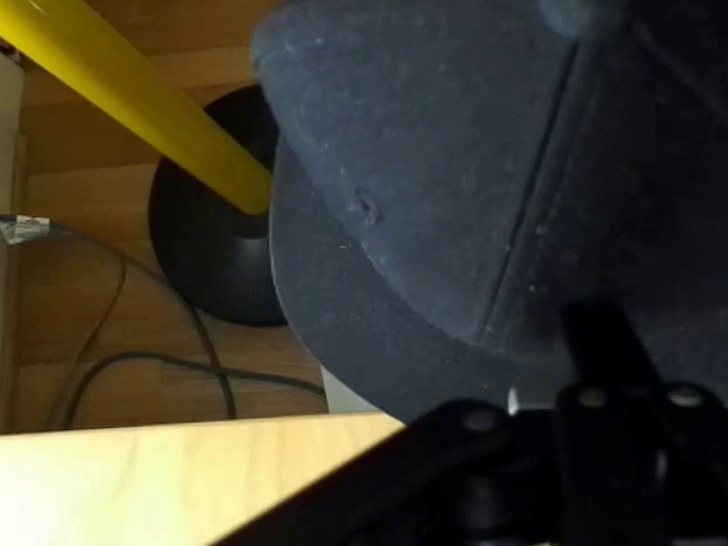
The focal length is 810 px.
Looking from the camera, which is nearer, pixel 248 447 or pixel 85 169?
pixel 248 447

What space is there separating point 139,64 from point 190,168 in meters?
0.186

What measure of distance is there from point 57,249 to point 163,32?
362mm

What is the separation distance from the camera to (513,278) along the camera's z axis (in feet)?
0.519

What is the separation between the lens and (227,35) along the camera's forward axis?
1235mm

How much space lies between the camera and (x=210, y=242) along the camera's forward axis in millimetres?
1104

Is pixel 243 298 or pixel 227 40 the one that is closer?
pixel 243 298

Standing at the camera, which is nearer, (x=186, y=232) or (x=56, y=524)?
(x=56, y=524)

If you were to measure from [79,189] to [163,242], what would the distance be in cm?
18.9

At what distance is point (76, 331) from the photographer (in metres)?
1.175

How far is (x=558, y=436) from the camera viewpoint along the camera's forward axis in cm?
11.4

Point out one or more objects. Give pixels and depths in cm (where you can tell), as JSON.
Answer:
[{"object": "navy baseball cap", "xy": [420, 118]}, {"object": "yellow pole", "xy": [71, 43], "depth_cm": 67.9}]

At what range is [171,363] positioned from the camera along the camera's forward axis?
3.709 feet

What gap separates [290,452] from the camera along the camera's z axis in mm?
320

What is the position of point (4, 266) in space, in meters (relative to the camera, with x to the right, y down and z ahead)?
(-0.500, -0.010, 1.196)

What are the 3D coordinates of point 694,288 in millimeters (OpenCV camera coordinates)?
(67, 3, 158)

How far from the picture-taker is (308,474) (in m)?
0.317

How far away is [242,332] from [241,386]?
7.3cm
